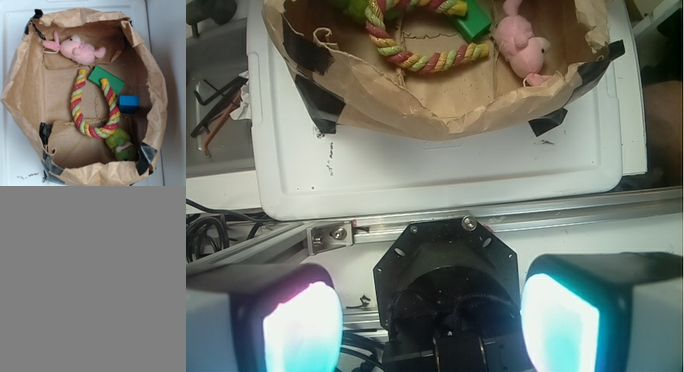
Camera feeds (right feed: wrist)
**Question:** Along the viewing direction, how far away is the metal rail at (497, 221)?
A. 75.5 centimeters
B. 123.0 centimeters
C. 46.4 centimeters
D. 28.5 centimeters
**Answer:** D

**Question:** I need to know: is point (407, 118) nearer the camera than point (621, 70) is?
A. Yes
B. No
**Answer:** A

**Question:** Guess how far point (589, 174) is from the lens.
A. 28.2 centimeters
B. 13.1 centimeters
**Answer:** A

**Question:** what is distance of point (456, 192) to the camera
A. 28.3 centimeters
B. 115.5 centimeters
C. 57.1 centimeters
**Answer:** A

